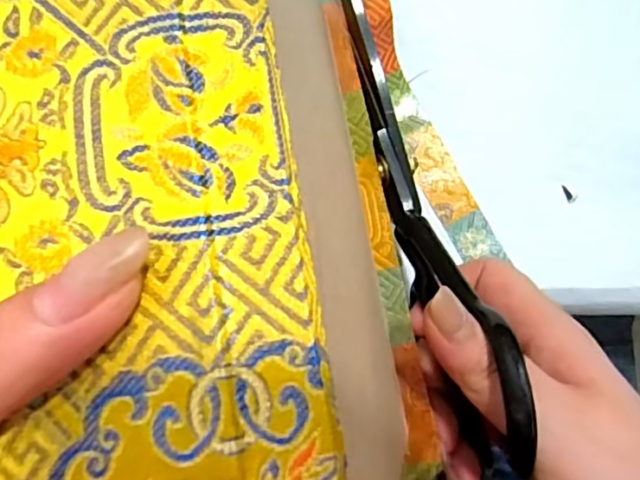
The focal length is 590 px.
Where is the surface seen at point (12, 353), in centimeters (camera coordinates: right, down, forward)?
(-4.5, 1.6, 9.5)

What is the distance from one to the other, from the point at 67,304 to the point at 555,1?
0.917 ft

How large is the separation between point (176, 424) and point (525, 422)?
11.8 cm

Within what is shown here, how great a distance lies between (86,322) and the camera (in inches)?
3.88

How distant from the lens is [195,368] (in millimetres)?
105

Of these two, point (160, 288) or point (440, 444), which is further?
point (440, 444)

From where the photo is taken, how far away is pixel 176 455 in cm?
10.3

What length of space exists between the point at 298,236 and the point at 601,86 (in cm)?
23.8

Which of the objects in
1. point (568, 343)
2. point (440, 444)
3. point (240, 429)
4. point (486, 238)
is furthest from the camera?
point (486, 238)

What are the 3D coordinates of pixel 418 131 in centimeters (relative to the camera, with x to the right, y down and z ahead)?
(4.9, -5.4, 28.3)

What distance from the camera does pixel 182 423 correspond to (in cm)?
10.4

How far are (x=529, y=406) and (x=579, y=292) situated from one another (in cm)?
11.9

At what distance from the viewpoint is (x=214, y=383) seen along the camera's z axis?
10.4 cm

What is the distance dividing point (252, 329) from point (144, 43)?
57 mm

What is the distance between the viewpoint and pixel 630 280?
0.276 metres

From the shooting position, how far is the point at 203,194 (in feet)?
0.356

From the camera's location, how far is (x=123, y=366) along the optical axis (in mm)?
107

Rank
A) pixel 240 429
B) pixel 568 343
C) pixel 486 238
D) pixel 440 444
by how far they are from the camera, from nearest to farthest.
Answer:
pixel 240 429 < pixel 568 343 < pixel 440 444 < pixel 486 238

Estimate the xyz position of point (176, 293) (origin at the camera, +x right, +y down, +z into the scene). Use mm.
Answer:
(-24, 9, 106)

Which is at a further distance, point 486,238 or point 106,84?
point 486,238

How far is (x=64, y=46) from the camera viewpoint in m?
0.115

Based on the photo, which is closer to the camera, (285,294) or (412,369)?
(285,294)

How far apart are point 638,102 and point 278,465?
260 mm
